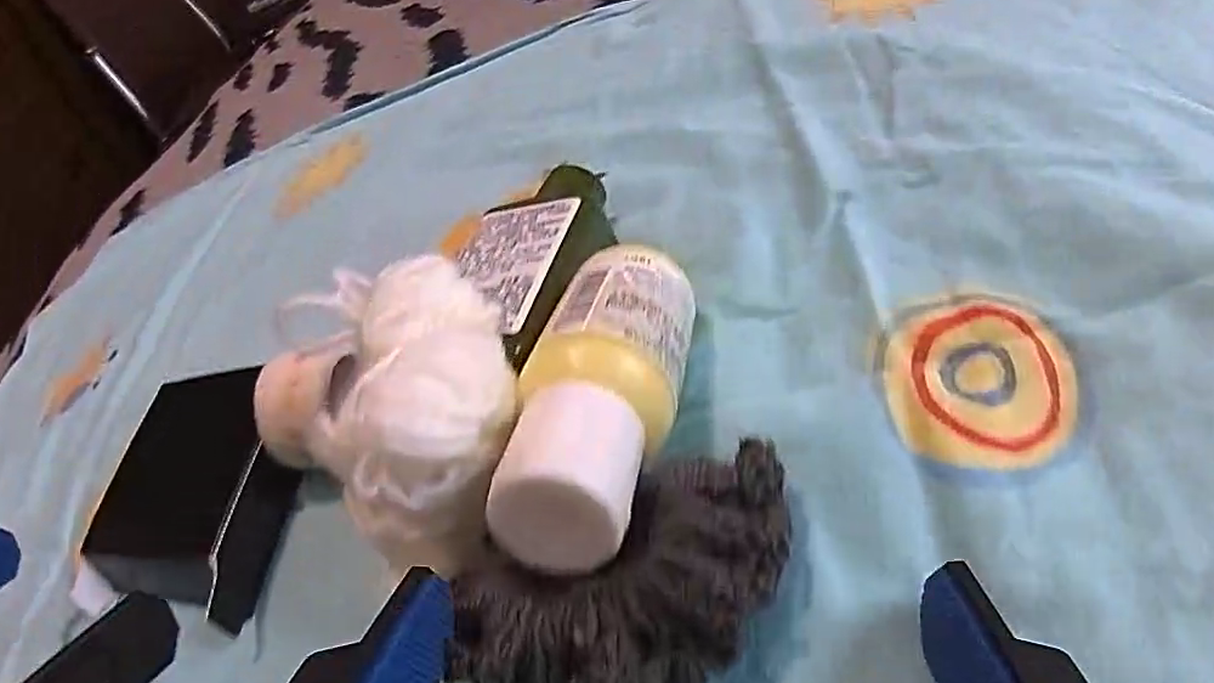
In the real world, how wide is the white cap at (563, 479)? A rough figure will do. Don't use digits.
two centimetres
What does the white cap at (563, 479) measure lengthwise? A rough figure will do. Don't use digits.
three centimetres
